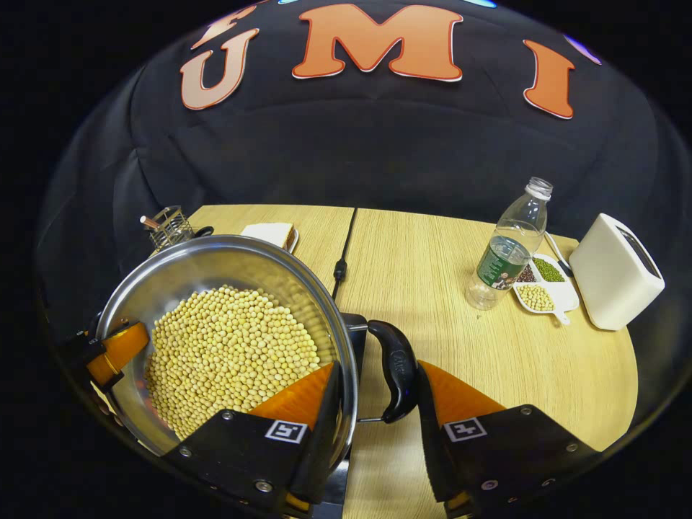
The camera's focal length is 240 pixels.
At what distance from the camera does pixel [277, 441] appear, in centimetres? 5.6 cm.
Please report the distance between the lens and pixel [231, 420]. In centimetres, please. 6.4 cm.
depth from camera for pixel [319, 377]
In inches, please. 4.7 in.
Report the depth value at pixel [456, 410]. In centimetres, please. 7.4 cm.
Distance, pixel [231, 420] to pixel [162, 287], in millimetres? 229 mm.
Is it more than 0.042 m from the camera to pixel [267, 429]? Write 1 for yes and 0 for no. 1
